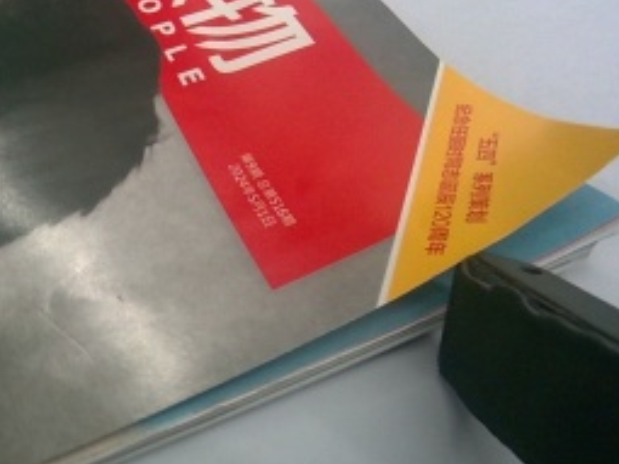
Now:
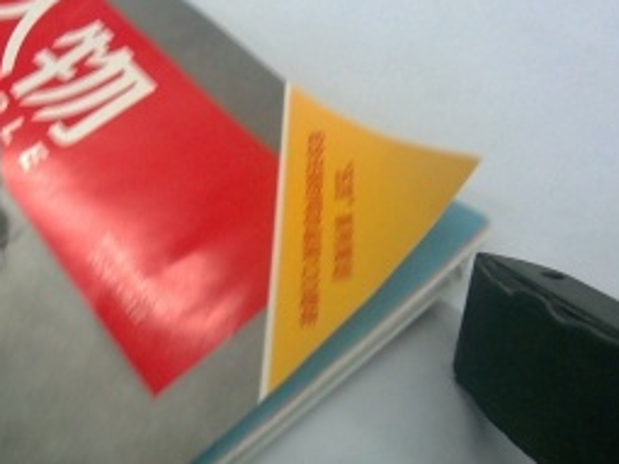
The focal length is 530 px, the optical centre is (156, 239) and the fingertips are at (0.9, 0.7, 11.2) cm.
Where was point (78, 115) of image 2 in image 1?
[238, 52]
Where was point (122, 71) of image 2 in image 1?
[284, 23]
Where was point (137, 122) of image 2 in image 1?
[291, 67]
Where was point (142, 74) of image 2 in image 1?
[302, 29]
